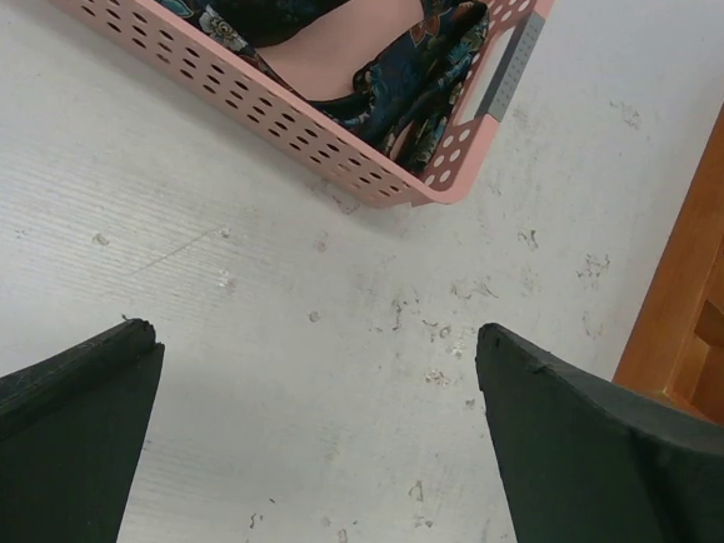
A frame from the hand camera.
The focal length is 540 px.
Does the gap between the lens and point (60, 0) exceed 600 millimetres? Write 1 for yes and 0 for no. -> 0
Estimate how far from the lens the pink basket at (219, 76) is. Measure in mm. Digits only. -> 287
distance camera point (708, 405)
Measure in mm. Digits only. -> 470
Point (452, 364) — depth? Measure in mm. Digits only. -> 393
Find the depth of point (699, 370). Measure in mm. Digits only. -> 491
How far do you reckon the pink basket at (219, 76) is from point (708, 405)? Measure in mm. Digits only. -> 467
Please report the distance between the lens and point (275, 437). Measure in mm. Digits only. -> 337
